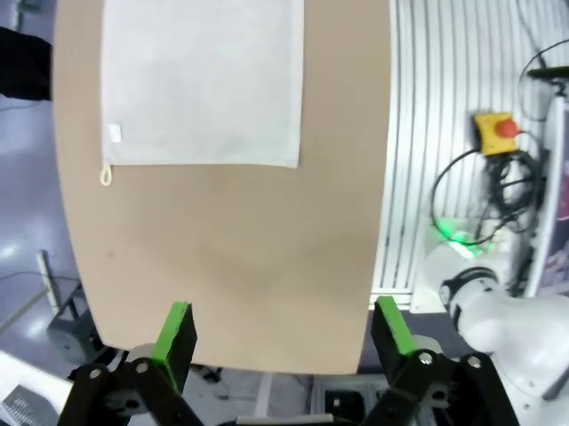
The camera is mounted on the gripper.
The Euclidean distance from the spot at x=235, y=406 to the towel @ x=205, y=80 measures 216 cm.
Looking at the spot at x=151, y=187 and the spot at x=235, y=406, what sits nearer the lens is the spot at x=151, y=187.
The distance between the lens and the towel @ x=205, y=80 is 45 cm.
The depth of the spot at x=6, y=223 is 163 cm.
The z-distance from the camera to the spot at x=37, y=394 is 83 cm.
The range from the camera to the spot at x=336, y=382 is 170 cm.
The spot at x=311, y=402 is more remote from the camera than the spot at x=134, y=203 by 124 cm.
